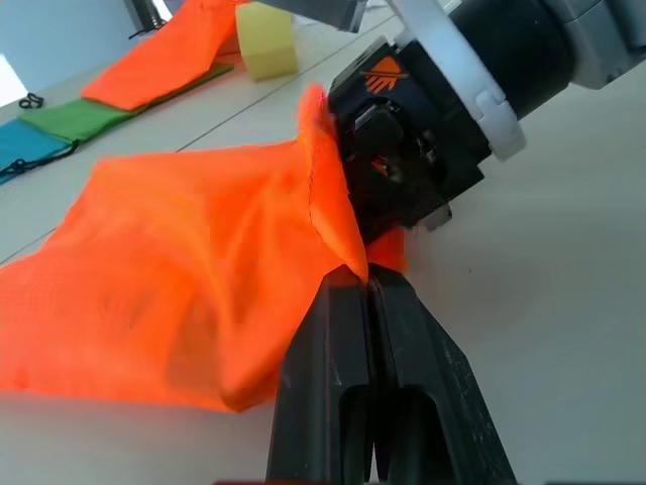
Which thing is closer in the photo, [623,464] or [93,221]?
[623,464]

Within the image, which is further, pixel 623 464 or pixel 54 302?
pixel 54 302

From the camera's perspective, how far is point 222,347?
0.400 ft

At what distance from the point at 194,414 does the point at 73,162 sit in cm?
29.5

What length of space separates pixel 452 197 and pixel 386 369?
0.084m

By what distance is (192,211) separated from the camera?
0.166 metres

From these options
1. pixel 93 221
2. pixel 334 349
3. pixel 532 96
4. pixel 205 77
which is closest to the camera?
pixel 334 349

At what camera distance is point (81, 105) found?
421mm

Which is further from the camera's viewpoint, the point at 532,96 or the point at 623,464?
the point at 532,96

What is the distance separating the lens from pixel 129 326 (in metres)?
0.145

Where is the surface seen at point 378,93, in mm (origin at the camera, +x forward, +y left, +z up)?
(118, -16, 45)

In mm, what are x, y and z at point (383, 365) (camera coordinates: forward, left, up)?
(65, -10, -20)

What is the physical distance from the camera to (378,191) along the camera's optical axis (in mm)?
130

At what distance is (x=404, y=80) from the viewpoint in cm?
11.4

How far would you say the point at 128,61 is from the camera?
1.486 feet

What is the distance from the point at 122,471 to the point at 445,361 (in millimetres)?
112

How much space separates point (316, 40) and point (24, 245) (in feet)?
1.214

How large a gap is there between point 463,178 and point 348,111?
1.66 inches

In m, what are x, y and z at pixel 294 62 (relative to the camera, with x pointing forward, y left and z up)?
(0.380, 0.027, 0.175)

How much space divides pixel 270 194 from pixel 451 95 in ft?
0.240

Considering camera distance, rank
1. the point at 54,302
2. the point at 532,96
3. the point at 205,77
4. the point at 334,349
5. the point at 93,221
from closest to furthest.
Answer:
1. the point at 334,349
2. the point at 532,96
3. the point at 54,302
4. the point at 93,221
5. the point at 205,77

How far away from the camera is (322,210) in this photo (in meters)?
0.094

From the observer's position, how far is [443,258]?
0.157 metres
